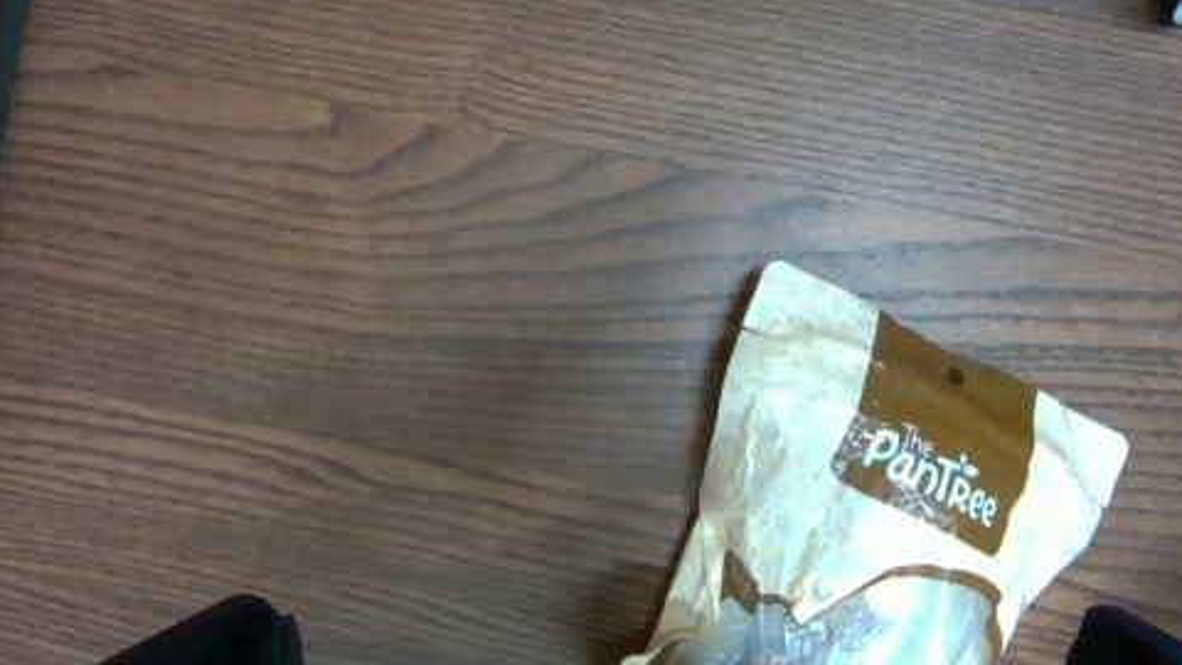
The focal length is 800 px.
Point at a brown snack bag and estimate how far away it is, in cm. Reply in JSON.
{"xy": [907, 479], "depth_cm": 26.0}
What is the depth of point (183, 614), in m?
0.30
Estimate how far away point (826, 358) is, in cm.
26.5
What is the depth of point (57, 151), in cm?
29.7
